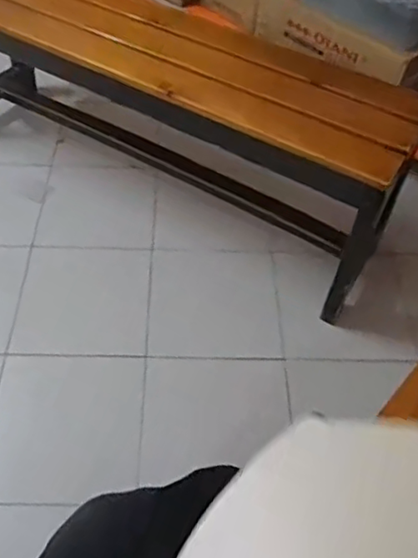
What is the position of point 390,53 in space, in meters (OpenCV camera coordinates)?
(0.435, -0.541, 1.392)

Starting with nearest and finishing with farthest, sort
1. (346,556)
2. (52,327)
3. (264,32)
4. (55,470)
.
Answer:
1. (346,556)
2. (55,470)
3. (52,327)
4. (264,32)

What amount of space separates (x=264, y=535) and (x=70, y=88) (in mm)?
1730

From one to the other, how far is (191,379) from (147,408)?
0.109 m

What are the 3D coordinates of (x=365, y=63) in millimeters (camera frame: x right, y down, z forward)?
(392, -537, 1446)

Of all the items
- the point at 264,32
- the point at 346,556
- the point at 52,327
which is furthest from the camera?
the point at 264,32

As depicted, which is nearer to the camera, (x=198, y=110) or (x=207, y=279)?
(x=198, y=110)

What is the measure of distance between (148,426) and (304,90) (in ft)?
2.406

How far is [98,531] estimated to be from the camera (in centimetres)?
68.4

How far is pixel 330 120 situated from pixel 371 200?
189 millimetres

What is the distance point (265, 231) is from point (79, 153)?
0.571 m

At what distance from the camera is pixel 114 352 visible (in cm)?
129.6

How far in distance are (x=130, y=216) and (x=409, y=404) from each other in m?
0.930

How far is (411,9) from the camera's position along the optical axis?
1299mm

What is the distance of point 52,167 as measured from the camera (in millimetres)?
1615

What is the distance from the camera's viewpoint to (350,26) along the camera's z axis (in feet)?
4.699

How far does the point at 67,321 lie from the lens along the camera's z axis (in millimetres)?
1325

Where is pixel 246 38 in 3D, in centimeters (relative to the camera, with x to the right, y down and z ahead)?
(8.8, -56.1, 133.5)

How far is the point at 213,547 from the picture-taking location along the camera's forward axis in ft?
1.190

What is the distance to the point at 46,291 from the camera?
53.61 inches

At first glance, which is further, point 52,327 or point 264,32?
point 264,32

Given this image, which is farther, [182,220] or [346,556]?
[182,220]

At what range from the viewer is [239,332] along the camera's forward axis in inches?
53.38
